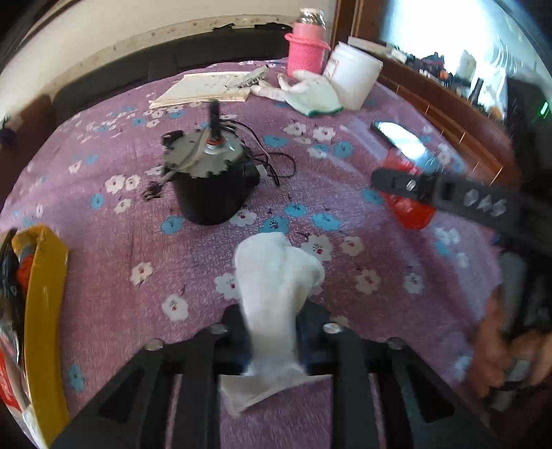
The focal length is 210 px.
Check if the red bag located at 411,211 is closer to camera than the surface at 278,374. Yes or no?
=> No.
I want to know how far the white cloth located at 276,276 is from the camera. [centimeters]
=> 10.1 cm.
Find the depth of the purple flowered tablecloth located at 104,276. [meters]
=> 0.123 m.
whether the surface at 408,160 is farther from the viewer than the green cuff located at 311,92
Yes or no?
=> No.
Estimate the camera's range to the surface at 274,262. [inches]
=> 4.1 in.
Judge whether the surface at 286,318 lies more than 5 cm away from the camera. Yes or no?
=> Yes.
